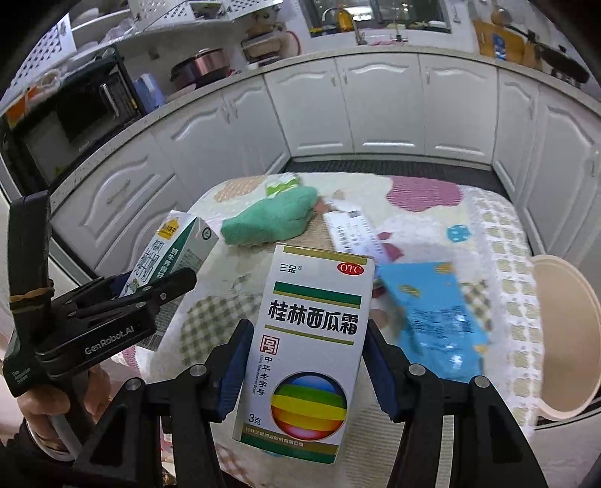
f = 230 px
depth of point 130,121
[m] Close to 0.546 m.
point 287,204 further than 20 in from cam nope
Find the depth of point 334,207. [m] It's 0.271 m away.
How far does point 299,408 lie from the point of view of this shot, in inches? The camera is 3.4 in from point 299,408.
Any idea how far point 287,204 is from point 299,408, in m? ~0.222 m
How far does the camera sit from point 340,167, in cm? Estimated at 136.5 cm.
